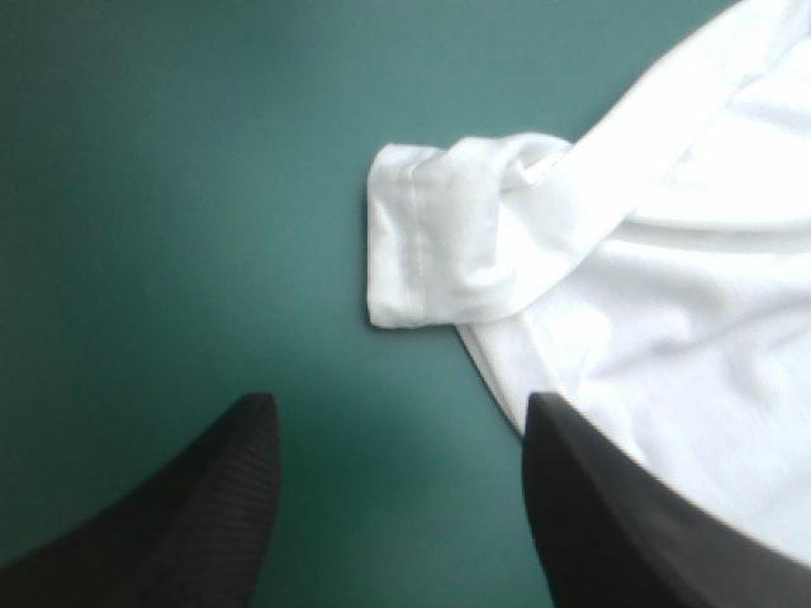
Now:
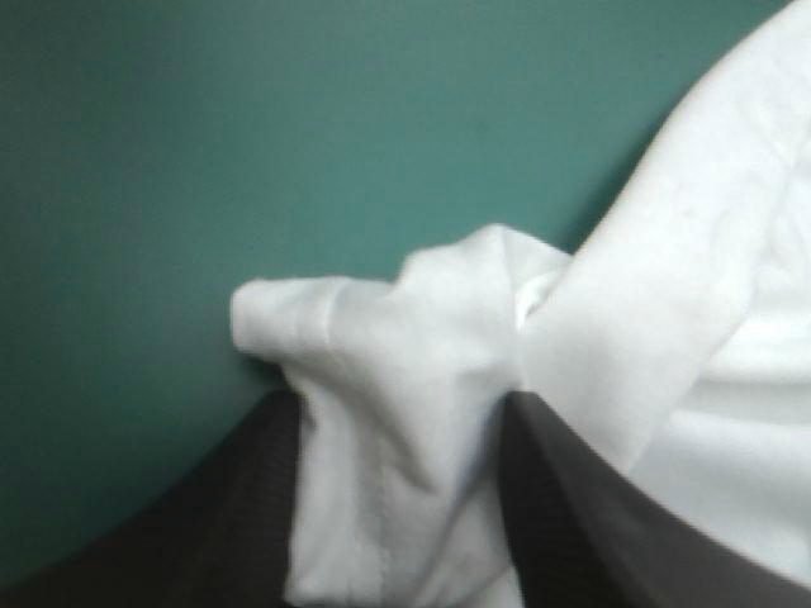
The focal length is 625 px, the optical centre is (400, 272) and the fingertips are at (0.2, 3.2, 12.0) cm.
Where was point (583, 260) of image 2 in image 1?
[574, 149]
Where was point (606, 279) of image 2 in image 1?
[576, 162]
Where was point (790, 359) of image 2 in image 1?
[683, 219]
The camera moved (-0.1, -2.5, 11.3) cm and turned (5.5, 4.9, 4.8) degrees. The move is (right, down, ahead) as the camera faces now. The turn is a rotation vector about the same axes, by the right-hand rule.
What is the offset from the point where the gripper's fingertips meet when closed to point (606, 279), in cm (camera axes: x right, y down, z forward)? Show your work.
Same point in image 1: (576, 162)
Lens distortion: small
Corrected for the turn = (576, 162) rotated by (-5.5, -4.9, -4.8) degrees = (511, 213)
Parallax in x = 511 - 606 = -95 px
Pixels from centre = 511 - 400 = 111 px
Depth = (focal length · move right - pixels from centre · move ahead) / parallax = (625 · (-0.1) - 111 · 11.3) / (-95) = (-62.5 - 1254.3) / (-95) = -1316.8 / (-95) = 13.9 cm
Right of the camera = (x - centre x) · depth / focal length = (606 - 400) · 13.9 / 625 = 4.6 cm
Down from the camera = (y - centre y) · depth / focal length = (279 - 272) · 13.9 / 625 = 0.2 cm
Offset = (right, down, depth) - fingertips = (4.6, 0.2, 13.9) - (0.2, 3.2, 12.0) = (4.4, -3.0, 1.9) cm
Would closing now pinch that exact spot? no
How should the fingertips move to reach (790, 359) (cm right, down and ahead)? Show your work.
Same point in image 1: (683, 219)
Lens distortion: small
Corrected for the turn = (683, 219) rotated by (-5.5, -4.9, -4.8) degrees = (617, 259)
Parallax in x = 617 - 790 = -173 px
Pixels from centre = 617 - 400 = 217 px
Depth = (focal length · move right - pixels from centre · move ahead) / parallax = (625 · (-0.1) - 217 · 11.3) / (-173) = (-62.5 - 2452.1) / (-173) = -2514.6 / (-173) = 14.5 cm
Right of the camera = (x - centre x) · depth / focal length = (790 - 400) · 14.5 / 625 = 9.0 cm
Down from the camera = (y - centre y) · depth / focal length = (359 - 272) · 14.5 / 625 = 2.0 cm
Offset = (right, down, depth) - fingertips = (9.0, 2.0, 14.5) - (0.2, 3.2, 12.0) = (8.8, -1.2, 2.5) cm
Would closing now pinch that exact spot? no
